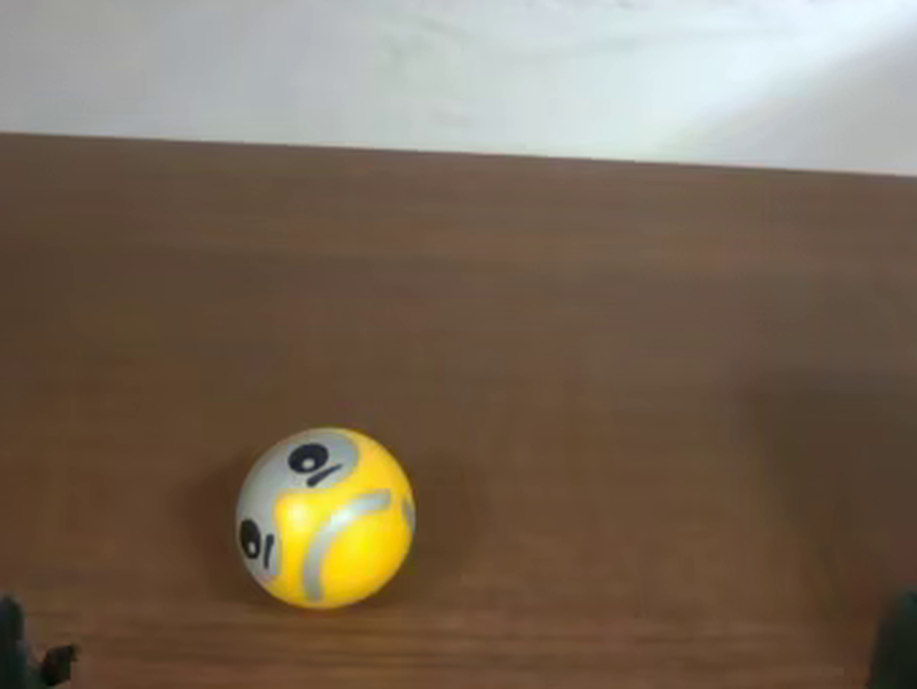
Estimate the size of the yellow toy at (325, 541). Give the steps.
True size ≈ 5.6 cm
Endpoints: (325, 429), (325, 608)
Apparent size = 608 - 429 = 179 px
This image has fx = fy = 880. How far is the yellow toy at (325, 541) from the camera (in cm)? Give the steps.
Depth = focal length · true size / apparent size = 880 · 5.6 / 179 = 27.5 cm
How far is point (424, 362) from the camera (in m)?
0.418
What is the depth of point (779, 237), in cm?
53.1
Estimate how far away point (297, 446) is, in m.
0.281
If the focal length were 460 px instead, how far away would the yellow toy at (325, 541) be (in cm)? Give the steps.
Depth = focal length · true size / apparent size = 460 · 5.6 / 179 = 14.4 cm
